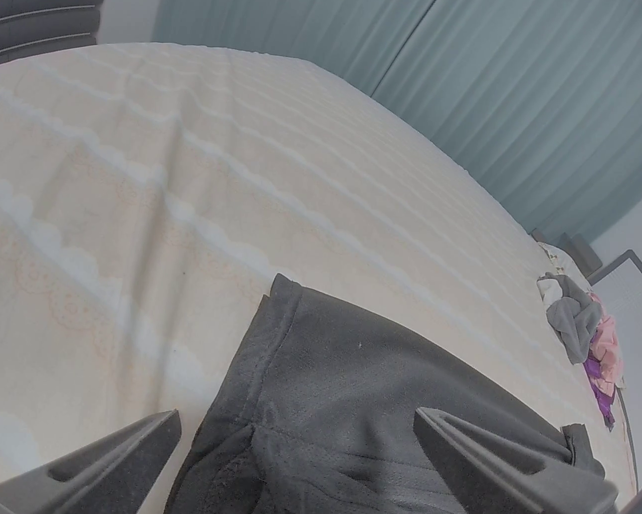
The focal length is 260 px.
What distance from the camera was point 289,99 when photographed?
0.416 meters

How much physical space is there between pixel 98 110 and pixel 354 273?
0.259m

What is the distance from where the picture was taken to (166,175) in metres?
0.152

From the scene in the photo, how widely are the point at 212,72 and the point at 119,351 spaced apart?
0.445 metres

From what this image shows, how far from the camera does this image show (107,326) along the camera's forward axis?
84mm

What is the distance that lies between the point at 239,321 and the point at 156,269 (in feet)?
0.162

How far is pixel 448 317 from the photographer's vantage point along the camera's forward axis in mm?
224

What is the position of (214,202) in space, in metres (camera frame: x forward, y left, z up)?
(0.162, 0.070, 0.037)

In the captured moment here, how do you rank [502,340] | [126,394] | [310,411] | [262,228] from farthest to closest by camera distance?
[502,340] → [262,228] → [310,411] → [126,394]

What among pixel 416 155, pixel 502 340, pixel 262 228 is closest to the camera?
pixel 262 228

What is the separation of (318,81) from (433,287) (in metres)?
0.770

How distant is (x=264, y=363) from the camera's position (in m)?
0.109

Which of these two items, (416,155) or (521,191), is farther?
(521,191)

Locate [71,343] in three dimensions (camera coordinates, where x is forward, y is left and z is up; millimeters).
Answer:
(72, 99, -32)

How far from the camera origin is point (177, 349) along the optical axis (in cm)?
9.6

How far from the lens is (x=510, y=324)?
29.9 cm

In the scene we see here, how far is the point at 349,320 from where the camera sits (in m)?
0.141

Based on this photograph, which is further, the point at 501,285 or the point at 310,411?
the point at 501,285

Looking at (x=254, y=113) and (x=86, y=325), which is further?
(x=254, y=113)

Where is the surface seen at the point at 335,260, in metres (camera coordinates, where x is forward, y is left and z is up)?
(0.189, -0.011, -0.003)

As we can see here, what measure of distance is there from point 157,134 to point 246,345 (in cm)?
18.0

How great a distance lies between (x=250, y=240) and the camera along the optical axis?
0.518 ft

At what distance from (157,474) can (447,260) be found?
329 mm
